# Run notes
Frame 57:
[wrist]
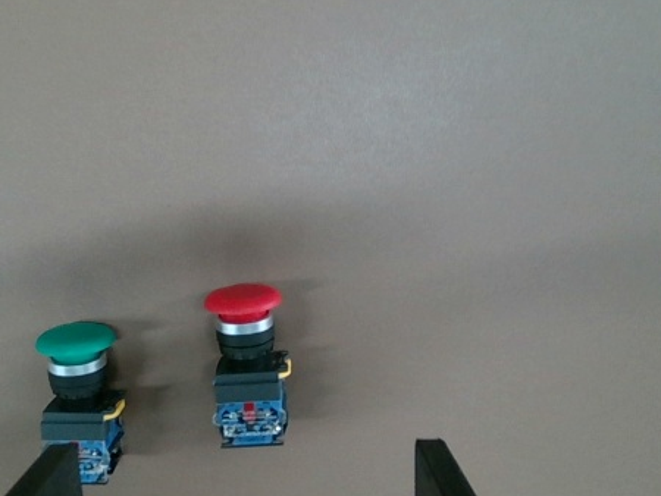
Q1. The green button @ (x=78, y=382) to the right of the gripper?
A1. No

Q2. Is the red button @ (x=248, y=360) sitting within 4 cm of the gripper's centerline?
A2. Yes

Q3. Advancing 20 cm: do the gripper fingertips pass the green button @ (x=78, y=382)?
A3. Yes

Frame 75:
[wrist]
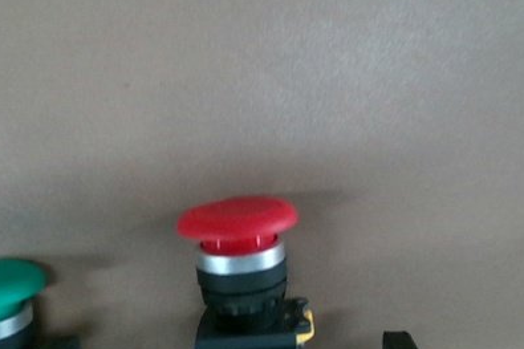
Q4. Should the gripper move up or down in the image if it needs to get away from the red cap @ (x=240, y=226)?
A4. Down

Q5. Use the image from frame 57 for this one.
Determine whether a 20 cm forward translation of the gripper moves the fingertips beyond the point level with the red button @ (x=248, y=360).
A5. Yes

